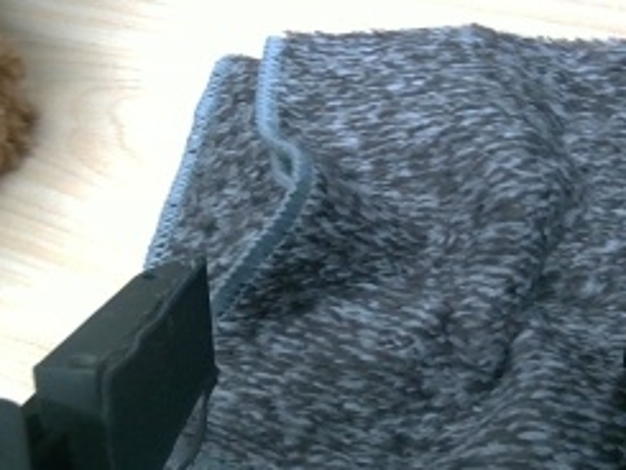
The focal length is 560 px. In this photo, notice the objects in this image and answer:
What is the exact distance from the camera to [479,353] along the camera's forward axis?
0.373ft

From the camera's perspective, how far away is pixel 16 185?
167 mm

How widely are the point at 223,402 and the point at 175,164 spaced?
2.84 inches

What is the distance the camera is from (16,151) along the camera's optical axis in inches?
6.64

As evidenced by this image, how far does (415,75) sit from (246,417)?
0.093 m

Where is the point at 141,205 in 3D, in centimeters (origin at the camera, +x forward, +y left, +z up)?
(15.9, 4.7, 0.8)

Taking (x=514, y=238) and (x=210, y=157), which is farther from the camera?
(x=210, y=157)

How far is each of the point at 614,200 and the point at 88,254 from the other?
13.6 centimetres

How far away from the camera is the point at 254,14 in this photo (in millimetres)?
184

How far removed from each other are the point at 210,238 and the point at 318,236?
31 millimetres

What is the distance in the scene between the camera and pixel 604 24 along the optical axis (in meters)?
0.166

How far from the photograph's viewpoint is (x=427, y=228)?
131 mm

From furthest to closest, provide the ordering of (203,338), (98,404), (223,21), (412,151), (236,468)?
(223,21) > (412,151) > (236,468) > (203,338) > (98,404)

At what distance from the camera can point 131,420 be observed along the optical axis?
68mm

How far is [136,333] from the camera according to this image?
0.231 ft

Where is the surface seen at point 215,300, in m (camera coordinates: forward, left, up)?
(0.127, 0.021, -0.015)

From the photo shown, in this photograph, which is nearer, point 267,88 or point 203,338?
point 203,338

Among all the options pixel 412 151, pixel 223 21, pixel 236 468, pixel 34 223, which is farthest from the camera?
pixel 223 21

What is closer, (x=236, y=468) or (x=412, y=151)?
(x=236, y=468)

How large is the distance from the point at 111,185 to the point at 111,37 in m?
0.055

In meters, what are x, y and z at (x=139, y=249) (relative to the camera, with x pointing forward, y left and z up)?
(0.154, 0.046, -0.004)

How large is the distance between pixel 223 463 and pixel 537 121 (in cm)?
10.5

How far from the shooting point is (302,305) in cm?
12.7
